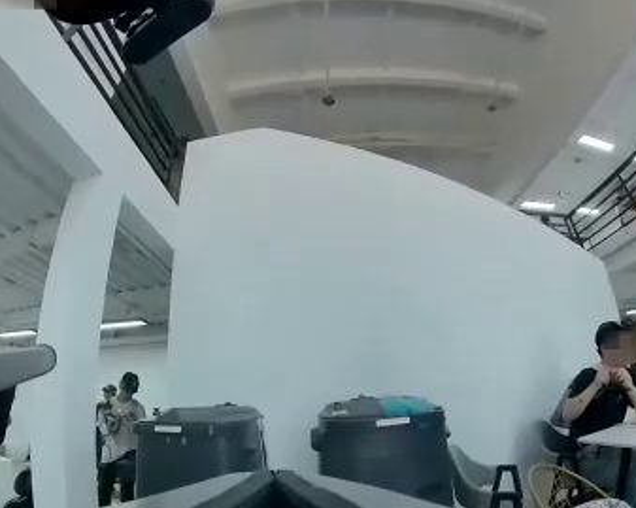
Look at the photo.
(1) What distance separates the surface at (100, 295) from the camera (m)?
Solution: 1.227m
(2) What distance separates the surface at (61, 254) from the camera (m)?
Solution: 1.126m
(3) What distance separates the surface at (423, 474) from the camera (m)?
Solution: 0.879m
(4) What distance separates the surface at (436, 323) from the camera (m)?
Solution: 1.923m
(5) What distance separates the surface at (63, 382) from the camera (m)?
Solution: 0.844m
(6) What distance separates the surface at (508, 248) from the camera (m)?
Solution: 2.270m
